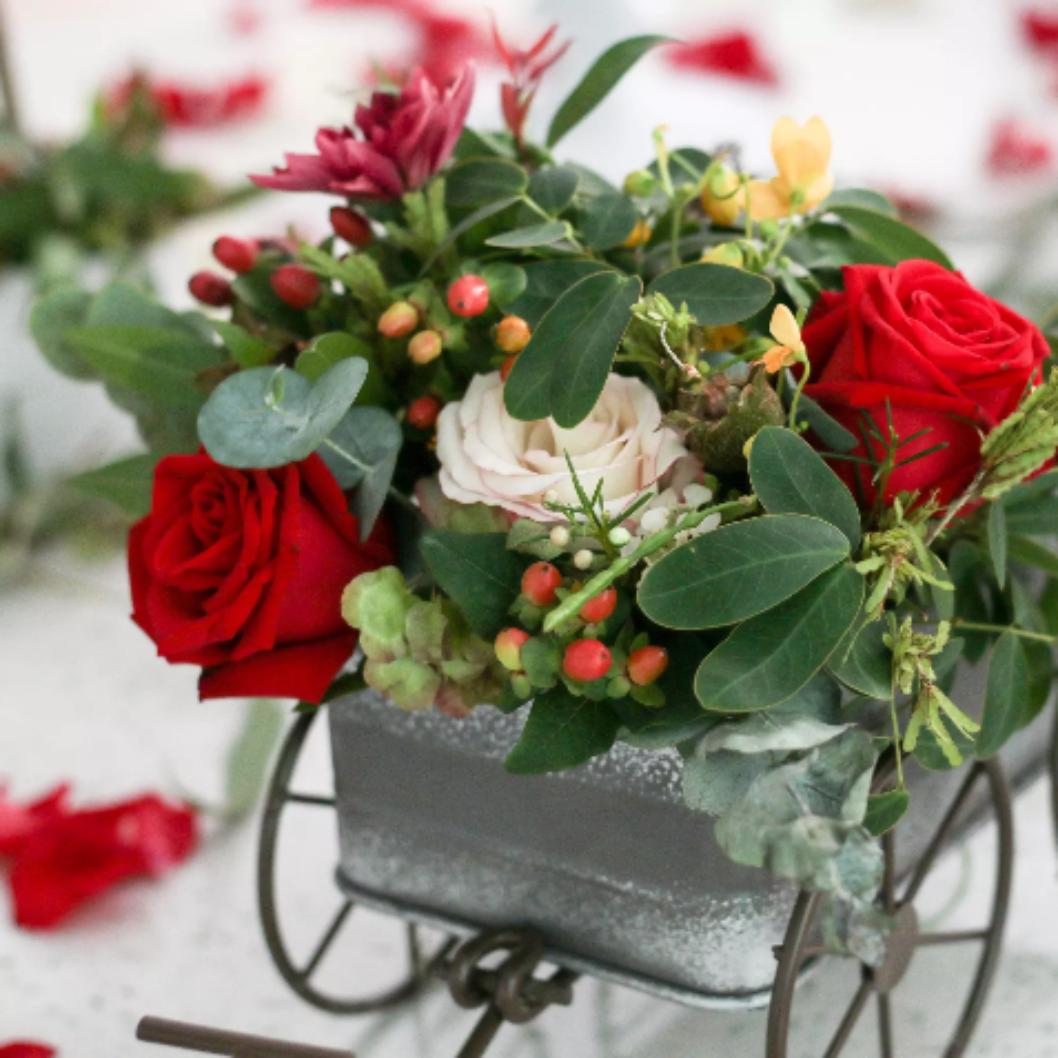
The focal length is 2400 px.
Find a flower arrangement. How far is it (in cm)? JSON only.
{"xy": [628, 462], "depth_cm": 51.1}
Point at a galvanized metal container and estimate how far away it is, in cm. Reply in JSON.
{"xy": [635, 817], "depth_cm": 54.5}
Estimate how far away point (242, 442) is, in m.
0.506
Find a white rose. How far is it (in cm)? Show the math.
Location: (546, 446)
Endpoints: (438, 451), (702, 464)
Apparent span = √((702 − 438)² + (464 − 451)²) = 264 px
True span ≈ 5.6 cm
Distance from the camera = focal length × true span / apparent span = 2400 × 5.6 / 264 = 50.9 cm
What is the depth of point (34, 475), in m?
0.881
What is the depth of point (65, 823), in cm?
71.5
